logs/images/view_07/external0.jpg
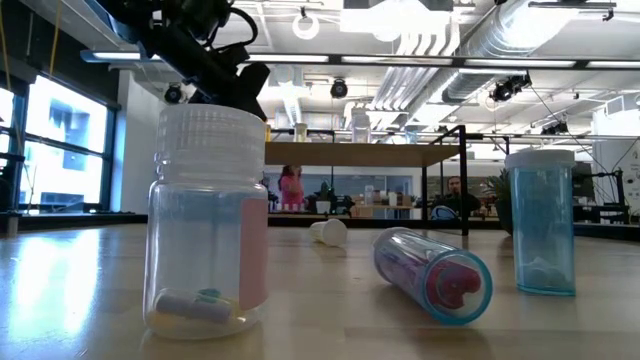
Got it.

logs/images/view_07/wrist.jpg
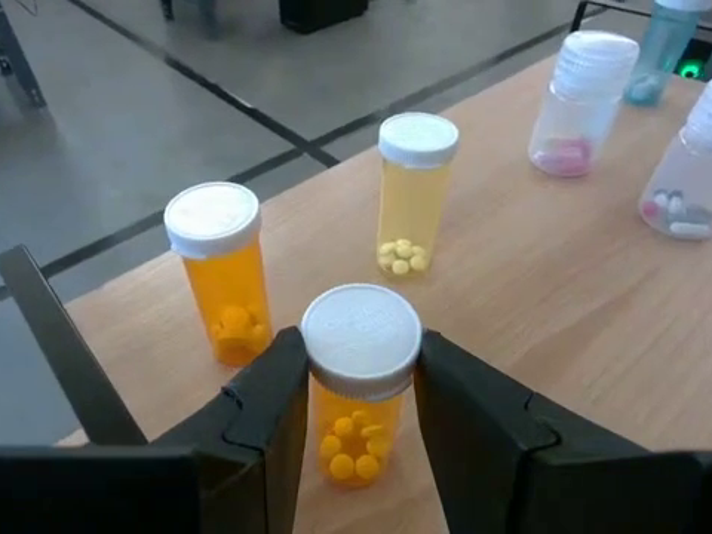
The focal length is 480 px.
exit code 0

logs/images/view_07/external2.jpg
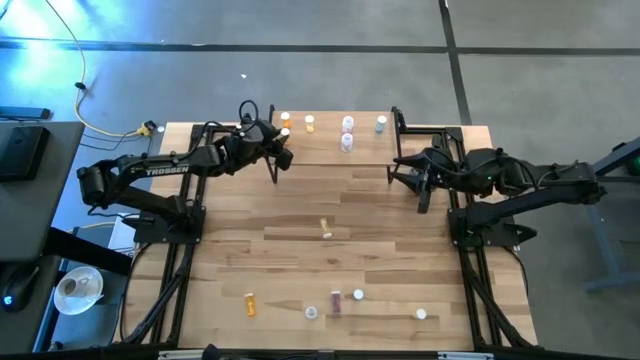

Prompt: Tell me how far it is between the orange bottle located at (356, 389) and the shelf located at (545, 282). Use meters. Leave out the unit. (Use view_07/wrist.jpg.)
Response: 0.129

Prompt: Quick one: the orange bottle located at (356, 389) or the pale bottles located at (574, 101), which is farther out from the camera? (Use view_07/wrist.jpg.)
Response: pale bottles

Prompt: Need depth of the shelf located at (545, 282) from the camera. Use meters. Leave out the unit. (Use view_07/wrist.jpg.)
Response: 0.194

